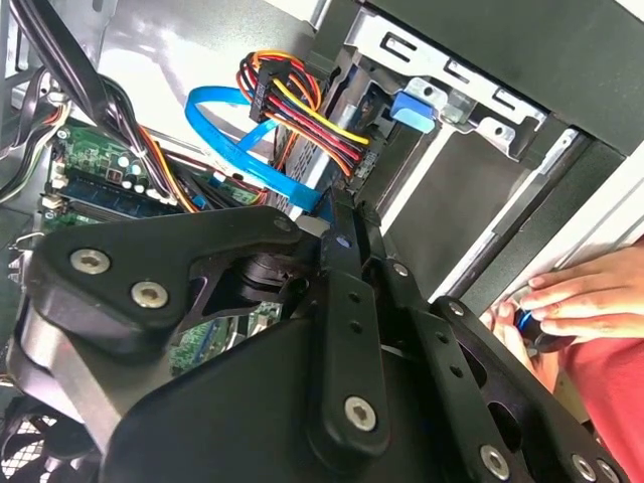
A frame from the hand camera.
The depth at pixel (482,242) is 7.2 inches.
Pixel (482,74) appears at a camera distance of 5.4 inches.
Seen from the camera, pixel (285,87) lies at a depth of 6.1 inches.
